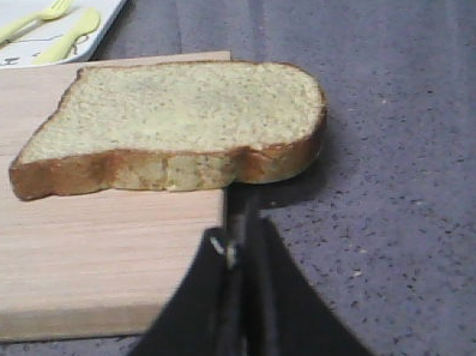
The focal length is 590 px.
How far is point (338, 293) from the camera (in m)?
0.22
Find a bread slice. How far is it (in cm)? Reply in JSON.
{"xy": [200, 125], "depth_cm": 27.9}
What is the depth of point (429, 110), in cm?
34.6
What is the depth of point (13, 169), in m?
0.26
